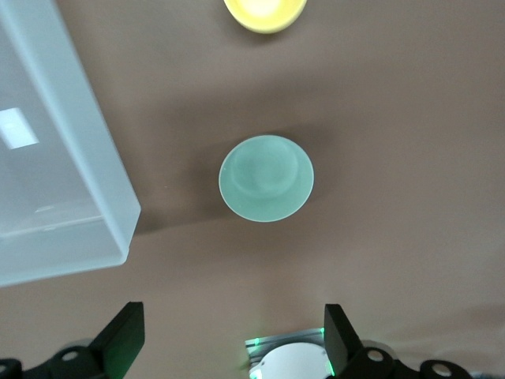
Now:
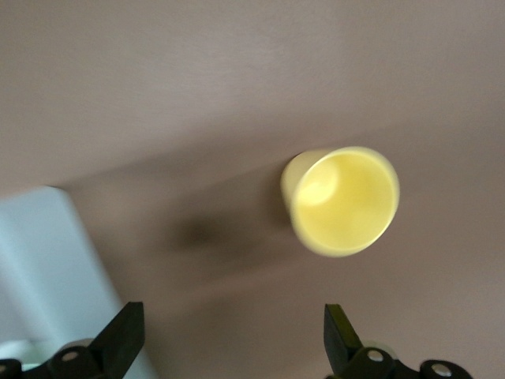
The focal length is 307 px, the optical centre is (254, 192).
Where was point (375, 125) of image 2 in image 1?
out of view
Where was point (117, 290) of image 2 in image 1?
[91, 73]
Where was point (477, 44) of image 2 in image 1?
out of view
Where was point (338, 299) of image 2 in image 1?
[281, 113]
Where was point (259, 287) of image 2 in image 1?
[211, 89]
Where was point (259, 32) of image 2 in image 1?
out of view
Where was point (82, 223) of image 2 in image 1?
out of view
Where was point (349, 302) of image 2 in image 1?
[290, 118]
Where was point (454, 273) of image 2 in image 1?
[388, 104]
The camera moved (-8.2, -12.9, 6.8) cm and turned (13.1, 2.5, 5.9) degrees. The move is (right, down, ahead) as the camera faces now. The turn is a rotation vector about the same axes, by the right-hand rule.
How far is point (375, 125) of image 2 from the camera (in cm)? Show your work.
In image 1: out of view, so can't triangulate
Estimated depth ≈ 28.1 cm
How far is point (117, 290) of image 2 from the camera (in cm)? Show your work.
In image 1: (91, 73)
Lens distortion: small
Without the rotation = (91, 73) rotated by (-13.1, -2.5, -5.9) degrees = (75, 164)
Shift in y = 164 - 290 = -126 px
Pixels from centre = 164 - 192 = -28 px
Depth = (focal length · move down - pixels from centre · move ahead) / shift = (307 · (-12.9) - (-28) · 6.8) / (-126) = (-3960.3 - (-190.4)) / (-126) = -3769.9 / (-126) = 29.9 cm
